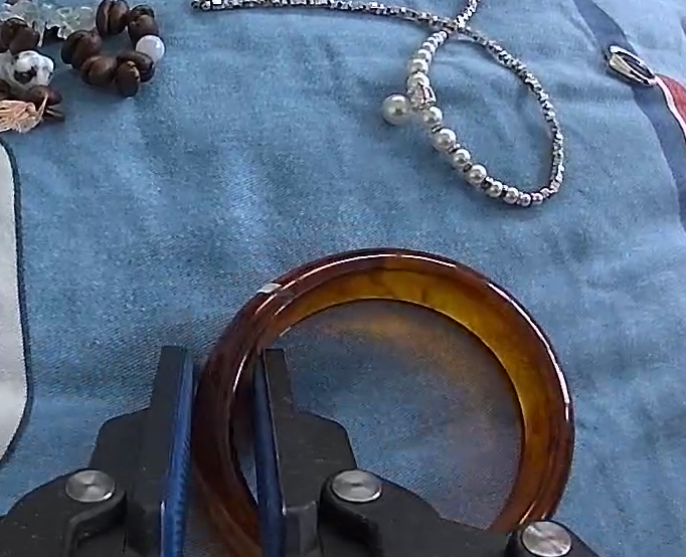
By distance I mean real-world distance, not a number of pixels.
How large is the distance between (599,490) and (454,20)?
0.457 ft

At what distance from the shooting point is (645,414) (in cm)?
13.6

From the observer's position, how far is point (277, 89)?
15.4 cm

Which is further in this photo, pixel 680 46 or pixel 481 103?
pixel 680 46

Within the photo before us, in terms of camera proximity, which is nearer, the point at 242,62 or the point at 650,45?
the point at 242,62

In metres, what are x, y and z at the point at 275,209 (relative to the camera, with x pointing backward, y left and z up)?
(-0.140, 0.015, 0.016)

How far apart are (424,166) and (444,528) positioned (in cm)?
9.7

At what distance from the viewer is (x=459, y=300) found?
136 millimetres

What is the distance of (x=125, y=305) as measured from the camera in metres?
0.123

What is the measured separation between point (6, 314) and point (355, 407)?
0.247ft

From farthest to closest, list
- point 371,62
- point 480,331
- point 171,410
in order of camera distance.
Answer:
point 371,62
point 480,331
point 171,410

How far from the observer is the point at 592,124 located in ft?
0.565

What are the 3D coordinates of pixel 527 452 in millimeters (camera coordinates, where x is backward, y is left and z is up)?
(-126, -41, -38)

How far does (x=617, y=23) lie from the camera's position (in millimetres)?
203

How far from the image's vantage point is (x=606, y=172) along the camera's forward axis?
0.166 meters

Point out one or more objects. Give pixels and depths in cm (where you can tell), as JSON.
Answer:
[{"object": "blue bedspread", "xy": [208, 162], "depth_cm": 14.2}, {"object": "amber bangle", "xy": [420, 323]}]

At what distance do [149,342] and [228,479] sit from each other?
0.033 meters

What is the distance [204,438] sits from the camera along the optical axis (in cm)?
11.2
